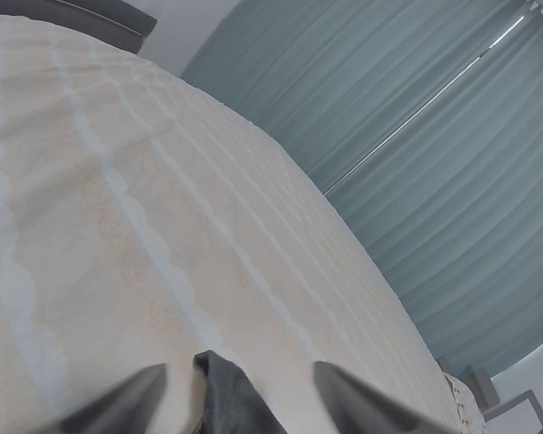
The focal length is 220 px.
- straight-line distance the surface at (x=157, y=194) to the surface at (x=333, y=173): 1.33 meters.
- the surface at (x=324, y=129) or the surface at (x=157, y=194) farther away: The surface at (x=324, y=129).
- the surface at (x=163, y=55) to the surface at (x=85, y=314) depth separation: 1.51 meters.
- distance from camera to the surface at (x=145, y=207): 0.14 meters.
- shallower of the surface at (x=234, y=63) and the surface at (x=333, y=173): The surface at (x=333, y=173).
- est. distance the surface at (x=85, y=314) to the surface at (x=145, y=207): 0.09 meters.
